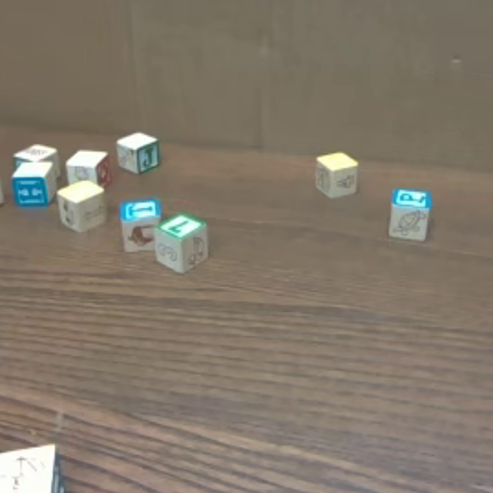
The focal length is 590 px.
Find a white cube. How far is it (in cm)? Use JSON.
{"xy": [179, 238], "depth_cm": 43.5}
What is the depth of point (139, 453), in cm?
30.3
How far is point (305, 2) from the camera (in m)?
0.584
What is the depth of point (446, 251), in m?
0.471
